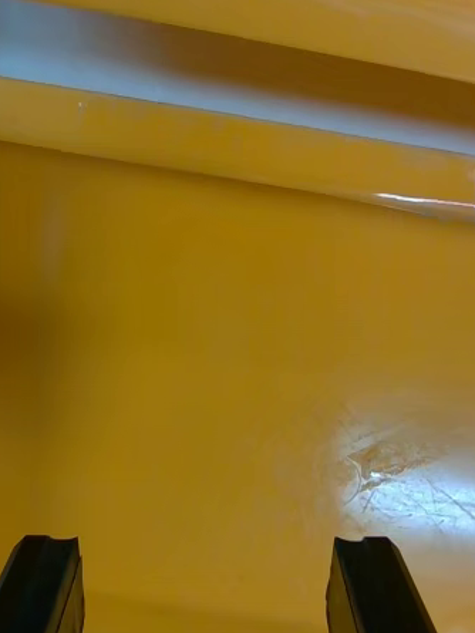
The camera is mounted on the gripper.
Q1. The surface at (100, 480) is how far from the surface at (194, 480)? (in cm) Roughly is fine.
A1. That's roughly 4 centimetres.

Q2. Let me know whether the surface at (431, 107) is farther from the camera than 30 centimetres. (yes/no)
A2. No.

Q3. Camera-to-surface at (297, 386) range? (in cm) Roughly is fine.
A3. 24 centimetres or so.

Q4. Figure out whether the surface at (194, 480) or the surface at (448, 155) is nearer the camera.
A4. Should be the surface at (448, 155).

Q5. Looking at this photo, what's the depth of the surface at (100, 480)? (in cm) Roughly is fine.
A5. 26 centimetres or so.

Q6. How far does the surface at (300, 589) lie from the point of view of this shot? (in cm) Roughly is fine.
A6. Depth: 29 centimetres.

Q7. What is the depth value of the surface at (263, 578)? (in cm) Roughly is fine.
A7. I'd estimate 28 centimetres.

